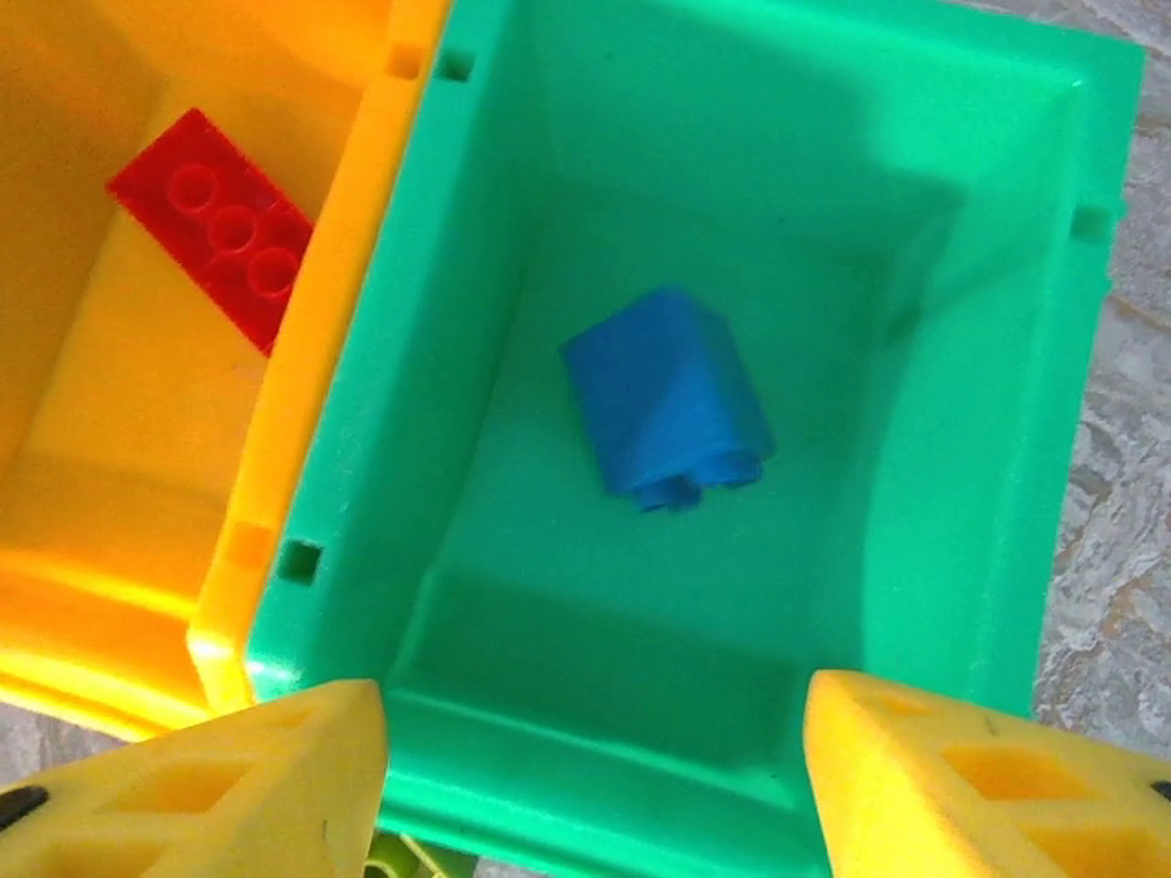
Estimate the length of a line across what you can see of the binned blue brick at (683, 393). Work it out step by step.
Real size ≈ 4.4 cm
Edges: (586, 433), (744, 369)
Size in pixels = √((744 - 586)² + (433 - 369)²) = 170 px
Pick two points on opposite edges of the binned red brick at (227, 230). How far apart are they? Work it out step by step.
Real size ≈ 3.2 cm
Edges: (185, 271), (276, 185)
Size in pixels = √((276 - 185)² + (271 - 185)²) = 125 px
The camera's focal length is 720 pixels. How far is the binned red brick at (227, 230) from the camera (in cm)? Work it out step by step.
Depth = focal length × real size / size in pixels = 720 × 3.2 / 125 = 18.4 cm
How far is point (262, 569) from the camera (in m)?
0.12
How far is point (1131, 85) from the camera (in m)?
0.12
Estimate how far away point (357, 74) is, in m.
0.18
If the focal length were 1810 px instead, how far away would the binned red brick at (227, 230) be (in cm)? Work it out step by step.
Depth = focal length × real size / size in pixels = 1810 × 3.2 / 125 = 46.3 cm
